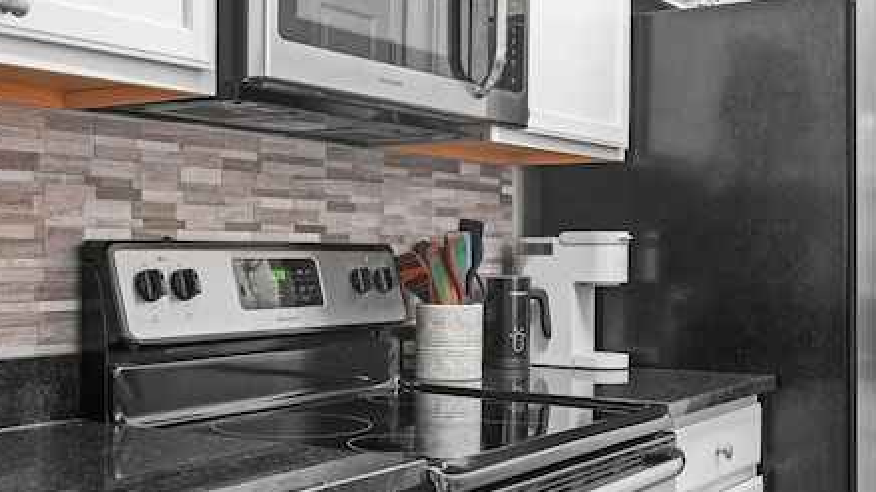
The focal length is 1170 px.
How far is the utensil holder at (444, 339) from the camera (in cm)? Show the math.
Opposite edges: (447, 304), (447, 384)
Real size ~ 15.6 cm
Size in pixels = 384 - 304 = 80 px
Distance from the camera = focal length * real size / size in pixels = 1170 * 15.6 / 80 = 228.2 cm
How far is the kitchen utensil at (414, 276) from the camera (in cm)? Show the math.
Opposite edges: (407, 250), (423, 302)
Real size ~ 11.2 cm
Size in pixels = sqrt((423 - 407)**2 + (302 - 250)**2) = 54 px
Distance from the camera = focal length * real size / size in pixels = 1170 * 11.2 / 54 = 242.7 cm
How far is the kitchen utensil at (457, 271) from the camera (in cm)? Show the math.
Opposite edges: (455, 231), (462, 304)
Real size ~ 14.9 cm
Size in pixels = sqrt((462 - 455)**2 + (304 - 231)**2) = 73 px
Distance from the camera = focal length * real size / size in pixels = 1170 * 14.9 / 73 = 238.8 cm
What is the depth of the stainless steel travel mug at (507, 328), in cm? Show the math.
Opposite edges: (506, 274), (506, 370)
Real size ~ 21.1 cm
Size in pixels = 370 - 274 = 96 px
Distance from the camera = focal length * real size / size in pixels = 1170 * 21.1 / 96 = 257.2 cm
